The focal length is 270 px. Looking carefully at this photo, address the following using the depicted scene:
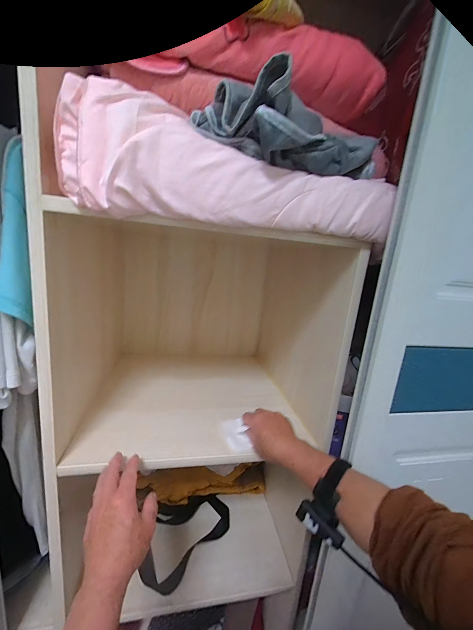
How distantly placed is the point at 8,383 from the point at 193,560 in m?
0.592

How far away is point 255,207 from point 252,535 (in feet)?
2.665

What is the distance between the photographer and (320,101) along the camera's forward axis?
52.9 centimetres

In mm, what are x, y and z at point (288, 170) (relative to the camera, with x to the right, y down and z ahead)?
(75, -207, 381)

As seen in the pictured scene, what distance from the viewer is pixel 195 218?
375mm

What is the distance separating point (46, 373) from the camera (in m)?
0.394

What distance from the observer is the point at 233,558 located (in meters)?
0.656

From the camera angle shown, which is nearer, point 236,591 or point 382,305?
point 382,305

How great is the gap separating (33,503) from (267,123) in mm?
736

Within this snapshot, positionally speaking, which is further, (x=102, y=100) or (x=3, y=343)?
(x=3, y=343)

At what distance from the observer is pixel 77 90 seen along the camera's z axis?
31.4 cm

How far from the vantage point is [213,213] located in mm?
371

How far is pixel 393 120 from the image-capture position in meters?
0.645

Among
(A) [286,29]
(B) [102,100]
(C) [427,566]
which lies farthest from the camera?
(A) [286,29]

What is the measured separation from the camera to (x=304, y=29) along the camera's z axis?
48.5cm

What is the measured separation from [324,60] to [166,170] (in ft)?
1.360

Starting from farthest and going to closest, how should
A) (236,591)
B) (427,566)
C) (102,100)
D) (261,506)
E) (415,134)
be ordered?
(261,506)
(236,591)
(415,134)
(102,100)
(427,566)

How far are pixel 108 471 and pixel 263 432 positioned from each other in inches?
10.14

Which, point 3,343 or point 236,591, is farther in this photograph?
point 236,591

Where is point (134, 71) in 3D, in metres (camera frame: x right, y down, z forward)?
(-0.172, -0.414, 0.450)

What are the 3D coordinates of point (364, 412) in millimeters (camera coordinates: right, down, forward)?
(214, 163, 444)

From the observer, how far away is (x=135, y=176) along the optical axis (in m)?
0.332

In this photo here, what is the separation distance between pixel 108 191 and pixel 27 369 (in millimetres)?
306
